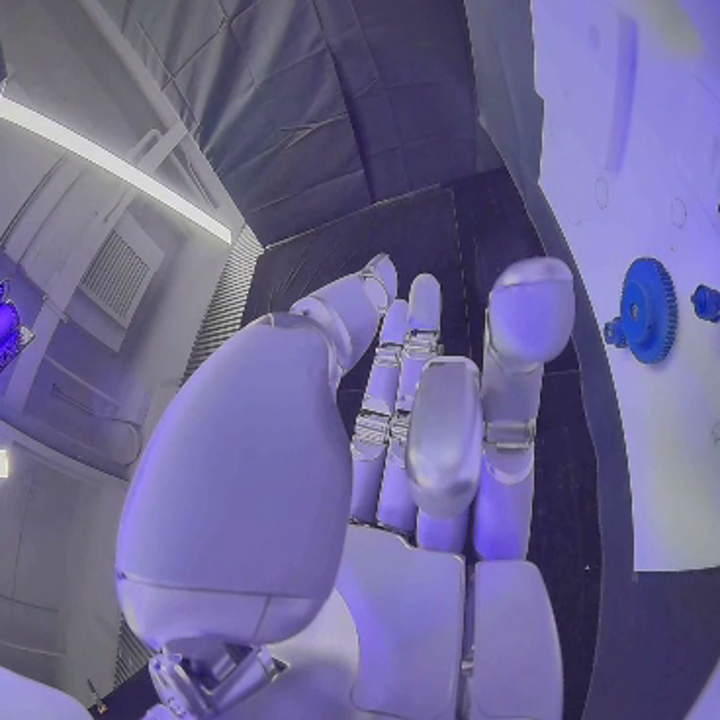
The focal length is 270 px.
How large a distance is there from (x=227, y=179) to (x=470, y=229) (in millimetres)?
1108

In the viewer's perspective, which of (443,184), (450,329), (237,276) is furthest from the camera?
(237,276)

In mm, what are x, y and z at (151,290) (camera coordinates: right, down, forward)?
(-1369, -387, 1398)

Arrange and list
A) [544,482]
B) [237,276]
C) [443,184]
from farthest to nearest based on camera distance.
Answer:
1. [237,276]
2. [443,184]
3. [544,482]

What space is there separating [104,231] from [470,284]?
1.858 m

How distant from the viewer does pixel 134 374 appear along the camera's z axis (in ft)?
3.988

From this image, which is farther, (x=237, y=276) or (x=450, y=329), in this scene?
(x=237, y=276)

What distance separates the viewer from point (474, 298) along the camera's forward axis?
809 millimetres

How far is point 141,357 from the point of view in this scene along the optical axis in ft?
4.181

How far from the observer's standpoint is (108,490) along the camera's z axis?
3.062 feet

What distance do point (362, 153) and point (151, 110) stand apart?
193.8 centimetres

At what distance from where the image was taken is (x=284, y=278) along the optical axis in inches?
48.84

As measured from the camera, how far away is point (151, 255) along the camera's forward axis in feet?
4.607

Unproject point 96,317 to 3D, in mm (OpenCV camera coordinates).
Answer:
(-1545, -219, 1076)

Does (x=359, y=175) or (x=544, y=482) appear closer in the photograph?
(x=544, y=482)

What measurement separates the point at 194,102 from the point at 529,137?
124.5 centimetres

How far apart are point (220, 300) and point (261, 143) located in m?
0.785

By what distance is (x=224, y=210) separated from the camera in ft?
6.772

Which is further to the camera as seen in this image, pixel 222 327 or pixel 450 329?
pixel 222 327

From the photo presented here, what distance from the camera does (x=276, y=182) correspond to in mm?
1126

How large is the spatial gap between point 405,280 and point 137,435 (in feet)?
5.005

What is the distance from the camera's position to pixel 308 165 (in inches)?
41.94

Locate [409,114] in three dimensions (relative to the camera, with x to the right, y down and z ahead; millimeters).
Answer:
(223, -789, 906)
